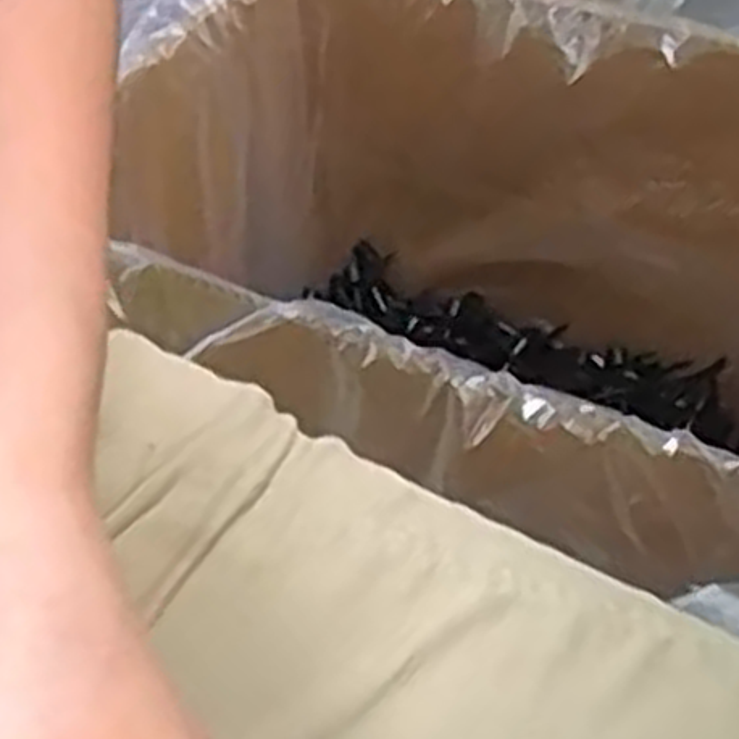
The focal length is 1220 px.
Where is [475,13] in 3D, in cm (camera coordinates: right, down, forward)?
(6.4, -21.6, 72.0)

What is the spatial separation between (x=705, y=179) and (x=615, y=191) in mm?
72

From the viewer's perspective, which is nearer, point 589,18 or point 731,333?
point 589,18

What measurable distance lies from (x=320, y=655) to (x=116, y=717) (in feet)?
0.334

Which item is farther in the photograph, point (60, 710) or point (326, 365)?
point (326, 365)

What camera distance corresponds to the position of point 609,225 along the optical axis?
0.789 m

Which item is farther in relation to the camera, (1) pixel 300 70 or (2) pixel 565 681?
(1) pixel 300 70

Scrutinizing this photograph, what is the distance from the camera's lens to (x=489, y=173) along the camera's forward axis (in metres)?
0.830

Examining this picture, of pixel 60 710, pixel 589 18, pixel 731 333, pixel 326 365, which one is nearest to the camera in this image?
pixel 60 710

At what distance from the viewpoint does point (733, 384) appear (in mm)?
805

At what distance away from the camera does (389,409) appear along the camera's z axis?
52.0 cm

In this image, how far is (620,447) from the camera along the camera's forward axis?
47.8cm

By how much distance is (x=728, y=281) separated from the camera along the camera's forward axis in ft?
2.466

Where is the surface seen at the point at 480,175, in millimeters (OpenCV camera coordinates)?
(77, -135, 836)

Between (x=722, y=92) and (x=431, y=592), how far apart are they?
431mm

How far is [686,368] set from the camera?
32.42 inches

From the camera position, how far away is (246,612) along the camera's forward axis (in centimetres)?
30.6

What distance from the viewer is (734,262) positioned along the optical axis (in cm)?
73.8

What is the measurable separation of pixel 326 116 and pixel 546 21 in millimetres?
206

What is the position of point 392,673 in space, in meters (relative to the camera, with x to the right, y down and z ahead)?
(0.006, 0.074, 0.305)

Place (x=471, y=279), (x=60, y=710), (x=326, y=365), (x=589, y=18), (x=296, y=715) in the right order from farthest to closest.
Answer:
(x=471, y=279) → (x=589, y=18) → (x=326, y=365) → (x=296, y=715) → (x=60, y=710)

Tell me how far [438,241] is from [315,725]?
0.618m

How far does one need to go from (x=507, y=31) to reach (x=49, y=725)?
0.588 metres
